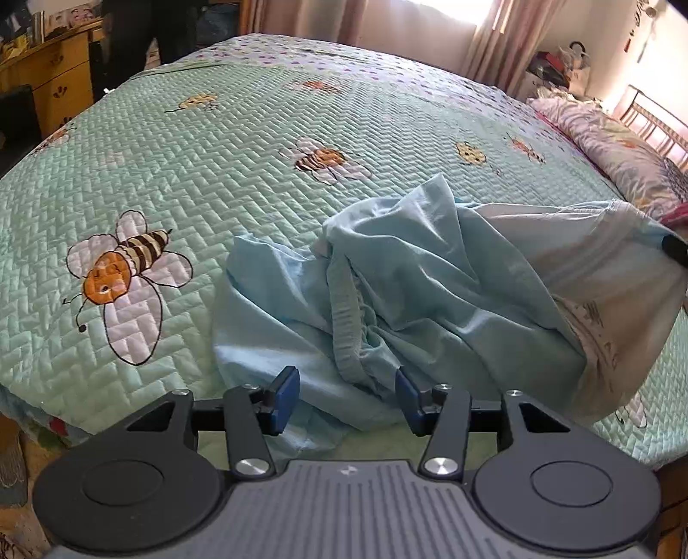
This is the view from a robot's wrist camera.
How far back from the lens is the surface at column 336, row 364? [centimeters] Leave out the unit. 21.3
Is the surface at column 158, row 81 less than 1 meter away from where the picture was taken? Yes
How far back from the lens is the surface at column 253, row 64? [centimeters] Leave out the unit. 80.0
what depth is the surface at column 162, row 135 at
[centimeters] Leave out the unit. 43.3
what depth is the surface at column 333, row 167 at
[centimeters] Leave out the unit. 44.0
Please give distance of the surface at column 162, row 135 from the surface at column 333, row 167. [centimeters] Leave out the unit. 31.0
